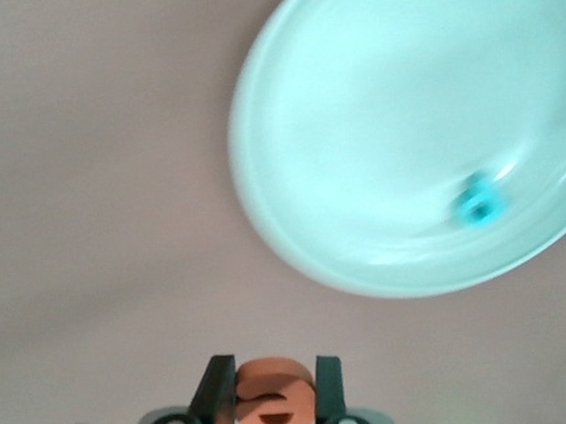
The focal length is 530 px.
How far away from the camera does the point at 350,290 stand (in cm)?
30.1

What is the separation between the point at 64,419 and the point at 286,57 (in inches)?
12.05

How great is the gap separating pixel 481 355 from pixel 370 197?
6.83 inches

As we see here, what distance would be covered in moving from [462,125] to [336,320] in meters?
0.152

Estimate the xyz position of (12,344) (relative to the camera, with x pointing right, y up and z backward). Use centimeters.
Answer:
(-16.9, -8.3, -33.8)

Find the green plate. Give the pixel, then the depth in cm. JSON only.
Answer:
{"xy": [417, 46], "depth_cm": 24.1}

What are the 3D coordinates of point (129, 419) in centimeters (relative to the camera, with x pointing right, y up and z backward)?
(-11.1, -15.0, -38.8)

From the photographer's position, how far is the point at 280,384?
0.150 meters

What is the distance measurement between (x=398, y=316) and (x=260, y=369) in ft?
0.701

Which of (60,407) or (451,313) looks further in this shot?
(60,407)

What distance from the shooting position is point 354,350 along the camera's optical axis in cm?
36.3

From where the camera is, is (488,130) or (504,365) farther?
(504,365)

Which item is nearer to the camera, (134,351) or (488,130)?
(488,130)

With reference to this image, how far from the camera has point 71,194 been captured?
0.280 metres

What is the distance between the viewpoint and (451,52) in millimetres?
244

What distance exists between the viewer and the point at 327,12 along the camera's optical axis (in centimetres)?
22.6

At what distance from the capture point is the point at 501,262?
0.296m

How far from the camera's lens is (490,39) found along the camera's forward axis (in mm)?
241
